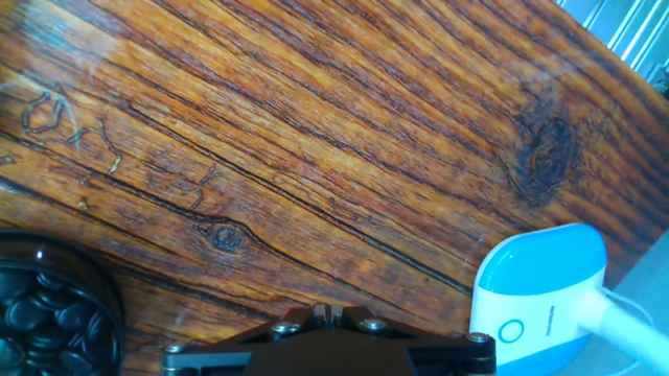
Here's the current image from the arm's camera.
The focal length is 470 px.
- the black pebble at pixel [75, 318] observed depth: 276 mm.
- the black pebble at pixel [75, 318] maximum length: 22 mm.
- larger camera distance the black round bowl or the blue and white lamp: The blue and white lamp.
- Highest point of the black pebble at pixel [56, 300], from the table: 45 mm.
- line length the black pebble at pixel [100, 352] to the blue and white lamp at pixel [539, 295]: 372 mm.
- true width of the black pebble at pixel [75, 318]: 16 mm.
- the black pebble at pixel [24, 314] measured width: 19 mm.
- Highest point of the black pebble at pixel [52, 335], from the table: 45 mm.
